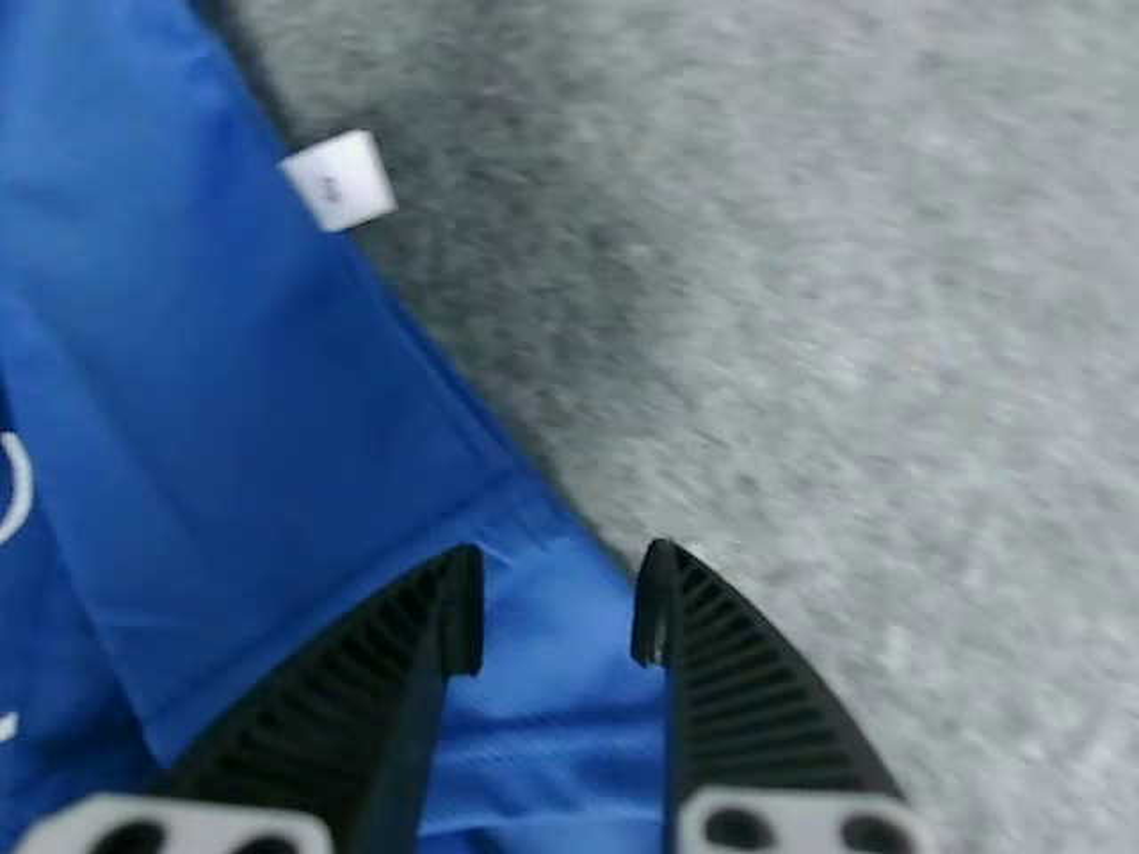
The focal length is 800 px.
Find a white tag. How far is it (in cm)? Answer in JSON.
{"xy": [337, 180], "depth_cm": 16.0}
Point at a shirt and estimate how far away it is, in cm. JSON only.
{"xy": [234, 445], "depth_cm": 15.4}
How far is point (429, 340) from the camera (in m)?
0.161
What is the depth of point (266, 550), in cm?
15.3
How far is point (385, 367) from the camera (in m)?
0.157
